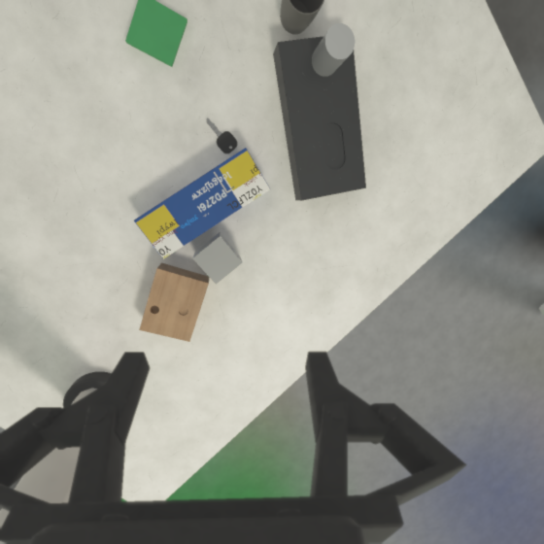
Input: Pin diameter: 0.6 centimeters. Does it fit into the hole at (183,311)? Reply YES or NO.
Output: YES
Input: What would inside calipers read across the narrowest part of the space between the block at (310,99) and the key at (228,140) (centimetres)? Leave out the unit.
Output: 6.9
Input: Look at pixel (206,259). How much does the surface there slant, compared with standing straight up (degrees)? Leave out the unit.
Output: 90
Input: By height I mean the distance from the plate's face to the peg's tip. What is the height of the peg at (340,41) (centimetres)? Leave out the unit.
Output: 4.9
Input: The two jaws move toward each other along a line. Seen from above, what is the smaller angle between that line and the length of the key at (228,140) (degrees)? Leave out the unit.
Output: 48
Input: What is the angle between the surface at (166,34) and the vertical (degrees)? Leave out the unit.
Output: 90
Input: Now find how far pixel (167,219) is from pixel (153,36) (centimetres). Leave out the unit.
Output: 21.8
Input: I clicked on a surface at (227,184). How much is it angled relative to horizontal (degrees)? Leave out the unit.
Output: 0
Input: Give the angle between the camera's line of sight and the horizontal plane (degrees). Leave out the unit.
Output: 73
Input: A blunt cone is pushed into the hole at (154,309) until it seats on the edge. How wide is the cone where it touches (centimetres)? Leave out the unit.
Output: 1.2
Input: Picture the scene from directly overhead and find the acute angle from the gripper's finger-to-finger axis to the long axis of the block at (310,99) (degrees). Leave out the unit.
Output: 78
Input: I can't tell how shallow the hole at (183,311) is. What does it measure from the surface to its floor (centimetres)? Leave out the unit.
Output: 0.4
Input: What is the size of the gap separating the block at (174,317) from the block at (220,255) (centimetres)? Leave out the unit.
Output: 0.8
